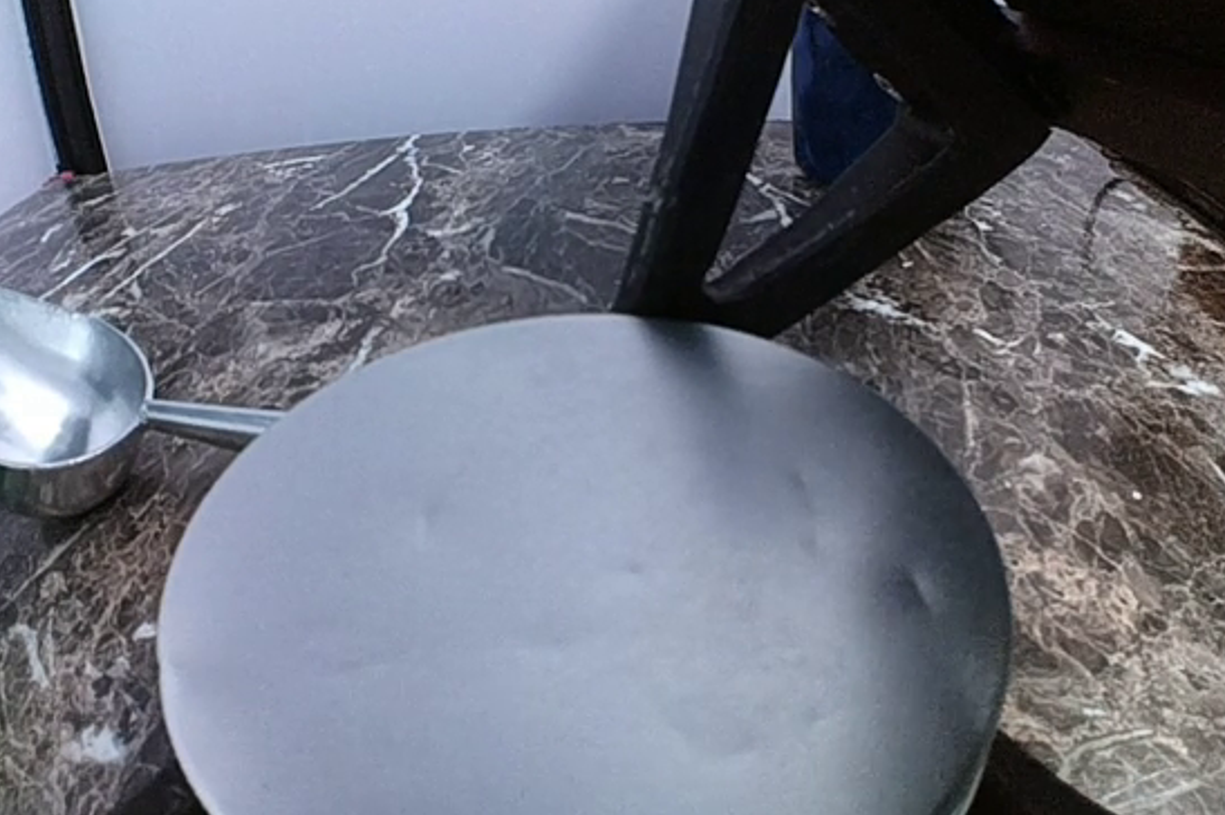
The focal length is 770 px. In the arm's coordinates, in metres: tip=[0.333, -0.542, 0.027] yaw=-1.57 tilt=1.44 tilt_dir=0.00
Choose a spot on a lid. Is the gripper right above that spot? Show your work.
Lid: at (599, 585)
Spot straight below the gripper: (597, 732)
Error right in the image ≈ 0.003 m
Error up in the image ≈ -0.006 m (as if seen from straight overhead; perspective puts the point's pixel above the landing spot)
Image right, in the arm's axes = (cos(yaw), sin(yaw)) = (cos(-1.57), sin(-1.57)) = (0.001, -1.000)
Image up, in the arm's axes = (-sin(yaw), cos(yaw)) = (1.000, 0.001)
Move = error right × image right + error up × image up = 0.003 × (0.001, -1.000) + (-0.006) × (1.000, 0.001) = (-0.006, -0.003) m
Goal = tip + move = (0.333, -0.542) + (-0.006, -0.003) = (0.327, -0.545) m
Length of the move = √((-0.006)² + (-0.003)²) = 0.007 m
Lined up (within 0.02 m)? 0.007 < 0.02, so yes
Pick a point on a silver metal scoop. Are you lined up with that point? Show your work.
Silver metal scoop: at (21, 395)
Spot straight below the gripper: (597, 732)
Error right in the image ≈ -0.153 m
Error up in the image ≈ 0.085 m
Image right, in the arm's axes = (cos(yaw), sin(yaw)) = (cos(-1.57), sin(-1.57)) = (0.001, -1.000)
Image up, in the arm's axes = (-sin(yaw), cos(yaw)) = (1.000, 0.001)
Move = error right × image right + error up × image up = -0.153 × (0.001, -1.000) + 0.085 × (1.000, 0.001) = (0.085, 0.153) m
Goal = tip + move = (0.333, -0.542) + (0.085, 0.153) = (0.418, -0.389) m
Length of the move = √(0.085² + 0.153²) = 0.175 m
Lined up (within 0.02 m)? 0.175 ≥ 0.02, so no
